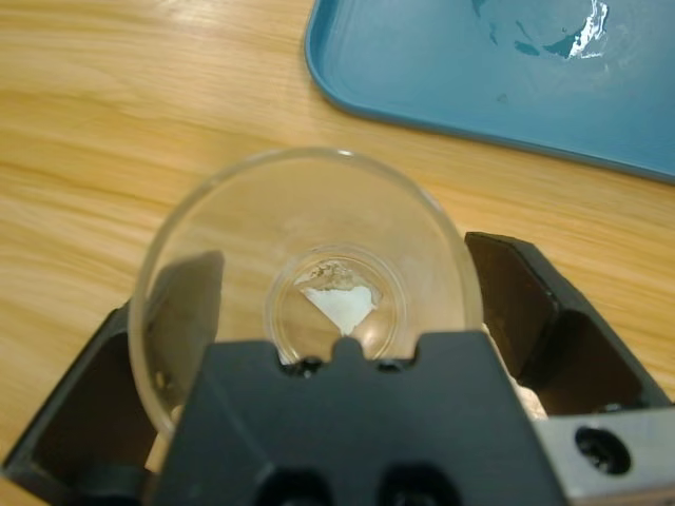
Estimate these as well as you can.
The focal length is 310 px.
In the real scene, point (x=39, y=150) and point (x=480, y=32) are separated by 24.3cm, point to point.
The distance between the lens and point (x=503, y=319) is 9.4cm.
From the lens, point (x=583, y=230) is about 14.1cm away.
